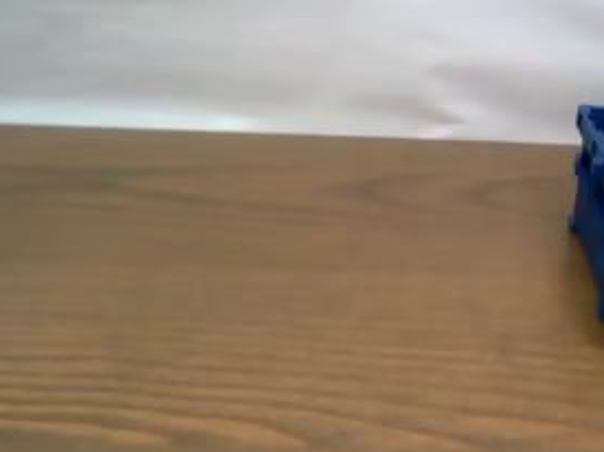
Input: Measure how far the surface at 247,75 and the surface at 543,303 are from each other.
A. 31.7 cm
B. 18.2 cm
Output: A.
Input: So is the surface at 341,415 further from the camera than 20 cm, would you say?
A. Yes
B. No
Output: A.
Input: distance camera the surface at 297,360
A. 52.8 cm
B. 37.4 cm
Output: B.
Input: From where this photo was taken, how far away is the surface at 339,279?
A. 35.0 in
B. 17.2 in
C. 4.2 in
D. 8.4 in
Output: B.
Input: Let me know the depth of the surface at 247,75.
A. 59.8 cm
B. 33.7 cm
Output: A.
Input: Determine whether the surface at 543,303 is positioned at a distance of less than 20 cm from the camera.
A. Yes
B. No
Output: B.
